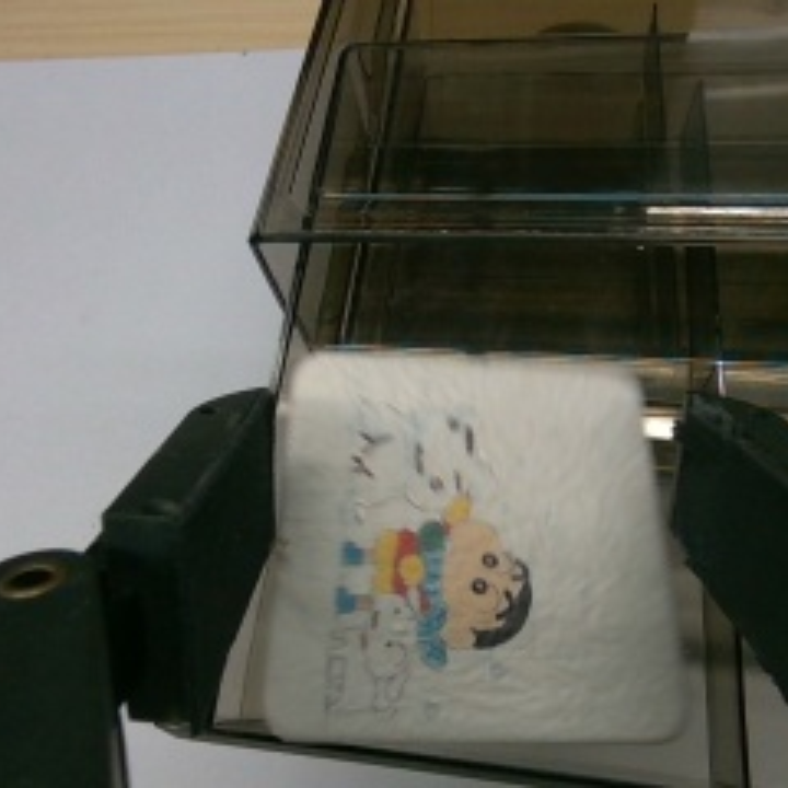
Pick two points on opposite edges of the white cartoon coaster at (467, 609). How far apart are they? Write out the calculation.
Actual size: about 4.7 cm
Opposite edges: (469, 359), (469, 740)
Size in pixels = 740 - 359 = 381 px
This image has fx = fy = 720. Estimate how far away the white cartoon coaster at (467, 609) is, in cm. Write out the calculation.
Depth = focal length * actual size / size in pixels = 720 * 4.7 / 381 = 8.9 cm
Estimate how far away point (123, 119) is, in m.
0.31
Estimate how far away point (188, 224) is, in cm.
27.1
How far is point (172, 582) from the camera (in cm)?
6.4
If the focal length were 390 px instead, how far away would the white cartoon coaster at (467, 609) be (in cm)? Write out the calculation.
Depth = focal length * actual size / size in pixels = 390 * 4.7 / 381 = 4.8 cm
